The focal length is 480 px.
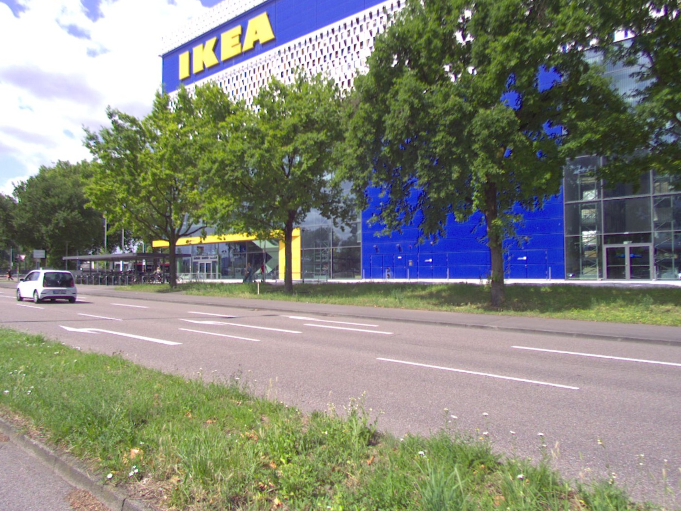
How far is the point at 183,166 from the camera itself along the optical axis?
31721 mm

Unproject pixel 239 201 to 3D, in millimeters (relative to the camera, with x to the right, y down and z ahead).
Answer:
(-5531, -2880, 25894)

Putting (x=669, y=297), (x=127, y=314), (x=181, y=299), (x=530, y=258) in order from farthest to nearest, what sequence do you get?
(x=530, y=258)
(x=181, y=299)
(x=669, y=297)
(x=127, y=314)

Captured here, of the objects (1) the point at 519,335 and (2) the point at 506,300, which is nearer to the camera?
(1) the point at 519,335

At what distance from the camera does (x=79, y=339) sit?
9545mm

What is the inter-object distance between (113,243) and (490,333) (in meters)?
73.2

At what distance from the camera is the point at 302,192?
2369 cm

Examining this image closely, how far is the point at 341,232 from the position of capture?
2956 cm

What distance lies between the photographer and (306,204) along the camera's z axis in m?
27.7

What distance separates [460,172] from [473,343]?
7.36 meters

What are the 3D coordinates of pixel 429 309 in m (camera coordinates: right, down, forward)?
(3.49, 2.07, 18.88)

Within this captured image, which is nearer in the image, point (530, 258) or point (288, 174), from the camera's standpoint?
point (288, 174)

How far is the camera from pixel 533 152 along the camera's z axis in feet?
64.4

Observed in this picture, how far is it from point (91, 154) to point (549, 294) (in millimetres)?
29760

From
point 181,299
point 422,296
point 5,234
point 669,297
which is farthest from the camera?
point 5,234

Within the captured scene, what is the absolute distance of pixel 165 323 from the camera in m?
13.6

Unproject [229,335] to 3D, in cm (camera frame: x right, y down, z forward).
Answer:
(-258, 180, 1100)

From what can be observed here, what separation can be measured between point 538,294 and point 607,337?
393 inches

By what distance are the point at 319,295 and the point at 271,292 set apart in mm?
4573

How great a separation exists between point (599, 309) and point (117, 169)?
28.8 meters

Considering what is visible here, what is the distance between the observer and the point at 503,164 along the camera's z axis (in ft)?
57.0

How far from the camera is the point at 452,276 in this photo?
125 feet
